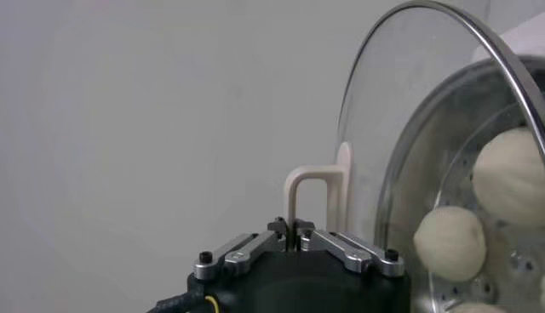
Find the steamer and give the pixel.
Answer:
(417,139)

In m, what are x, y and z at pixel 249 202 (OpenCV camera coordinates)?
(-0.050, 0.087, 0.558)

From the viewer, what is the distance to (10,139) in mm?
544

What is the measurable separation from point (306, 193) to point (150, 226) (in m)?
0.320

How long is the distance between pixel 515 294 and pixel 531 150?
5.09 inches

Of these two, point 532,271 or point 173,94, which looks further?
point 173,94

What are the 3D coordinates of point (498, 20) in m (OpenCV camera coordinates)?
(0.409, -0.253, 0.507)

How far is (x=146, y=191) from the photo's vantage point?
55.6cm

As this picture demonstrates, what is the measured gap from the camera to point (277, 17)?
53.5 cm

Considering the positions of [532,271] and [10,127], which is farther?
[10,127]

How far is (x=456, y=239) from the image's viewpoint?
0.274 meters

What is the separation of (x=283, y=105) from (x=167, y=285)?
435 mm

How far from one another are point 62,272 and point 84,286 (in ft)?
0.172

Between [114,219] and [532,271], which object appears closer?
[532,271]

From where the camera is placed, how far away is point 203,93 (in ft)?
1.780

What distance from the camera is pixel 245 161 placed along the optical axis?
0.553 meters

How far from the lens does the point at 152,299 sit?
1.869 feet

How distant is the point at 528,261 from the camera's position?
0.748 ft
